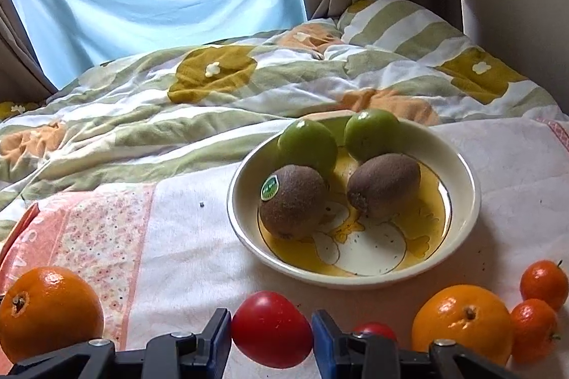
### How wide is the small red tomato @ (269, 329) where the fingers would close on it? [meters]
approx. 0.031 m

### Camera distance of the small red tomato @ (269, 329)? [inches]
approx. 5.1 in

